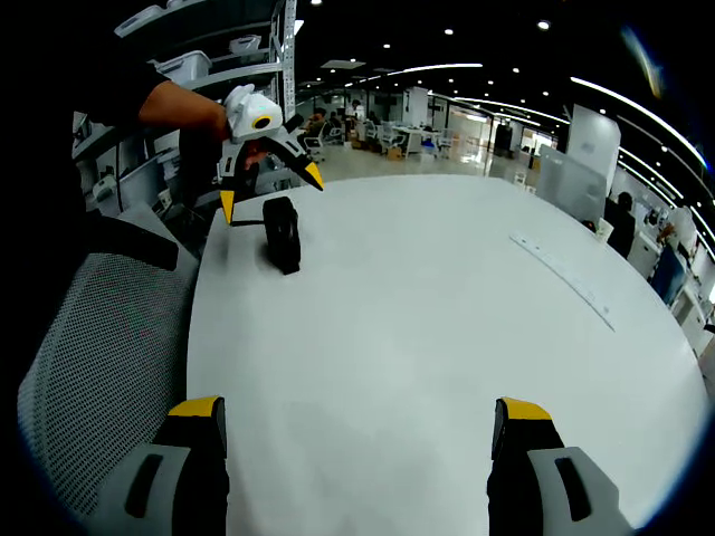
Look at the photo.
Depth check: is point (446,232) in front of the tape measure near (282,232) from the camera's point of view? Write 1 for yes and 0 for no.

0

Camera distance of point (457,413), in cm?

Approx. 17.1 cm.

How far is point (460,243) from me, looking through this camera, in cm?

Approx. 37.0 cm.

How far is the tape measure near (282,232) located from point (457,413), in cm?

Approx. 29.9 cm.

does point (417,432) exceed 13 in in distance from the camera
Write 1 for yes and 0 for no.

0

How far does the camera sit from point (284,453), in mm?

Approx. 144 mm.

